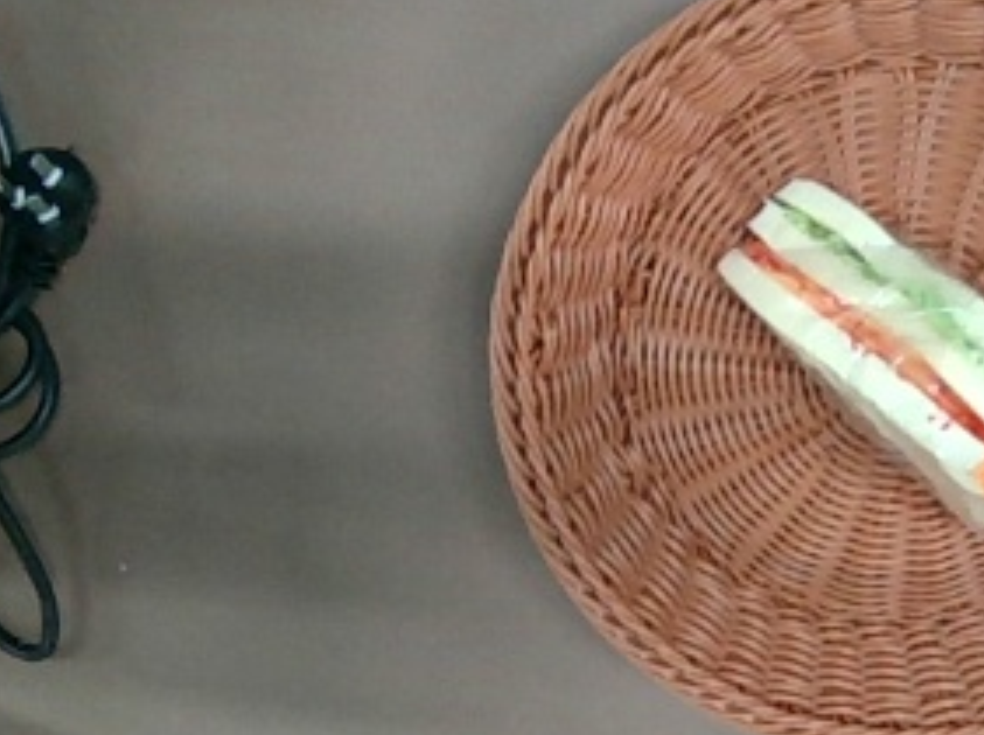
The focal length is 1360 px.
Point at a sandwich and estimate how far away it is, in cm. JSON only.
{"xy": [898, 334], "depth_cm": 43.4}
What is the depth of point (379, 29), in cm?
51.4
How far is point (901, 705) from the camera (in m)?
0.52
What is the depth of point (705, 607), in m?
0.54
